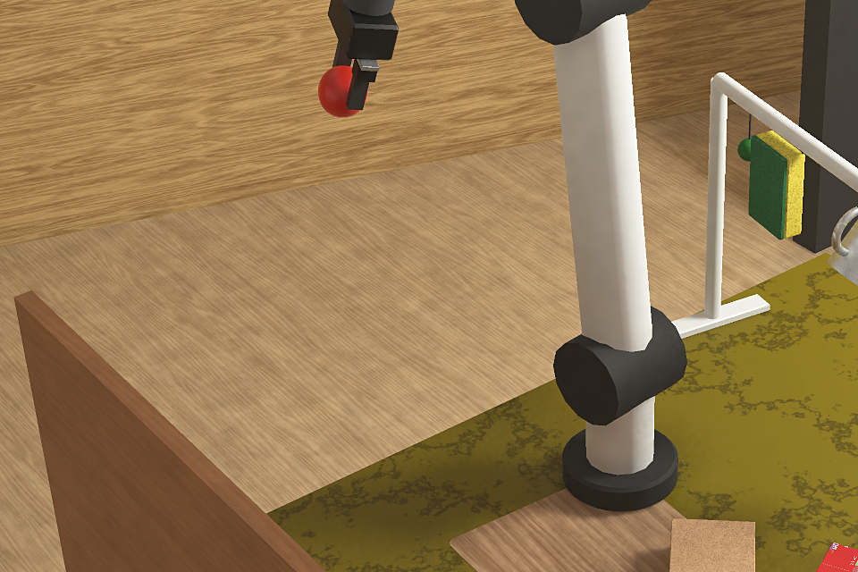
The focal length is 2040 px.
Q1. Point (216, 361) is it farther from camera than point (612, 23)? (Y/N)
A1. Y

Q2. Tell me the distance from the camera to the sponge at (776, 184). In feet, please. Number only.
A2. 7.8

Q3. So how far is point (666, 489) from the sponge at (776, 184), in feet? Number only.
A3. 1.2

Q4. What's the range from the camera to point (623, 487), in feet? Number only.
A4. 7.7

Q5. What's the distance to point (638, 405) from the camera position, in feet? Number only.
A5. 7.6

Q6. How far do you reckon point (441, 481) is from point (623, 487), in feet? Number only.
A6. 0.7

